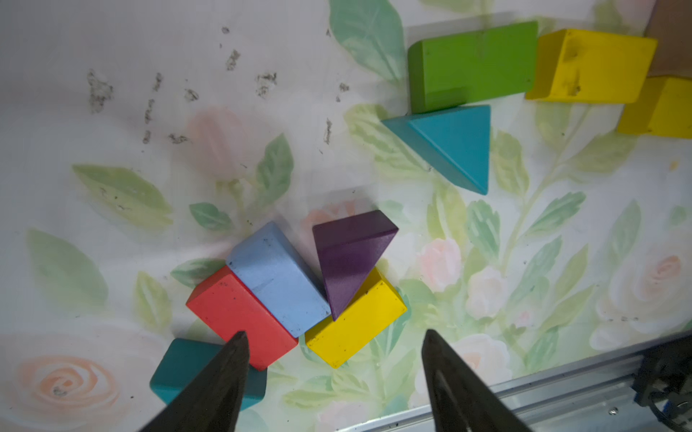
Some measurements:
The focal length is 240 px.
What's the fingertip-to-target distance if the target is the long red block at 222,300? about 0.069 meters
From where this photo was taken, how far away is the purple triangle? about 0.118 meters
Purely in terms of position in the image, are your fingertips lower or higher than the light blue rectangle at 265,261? lower
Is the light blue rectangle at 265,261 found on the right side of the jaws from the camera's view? no
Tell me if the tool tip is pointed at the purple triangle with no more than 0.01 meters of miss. no
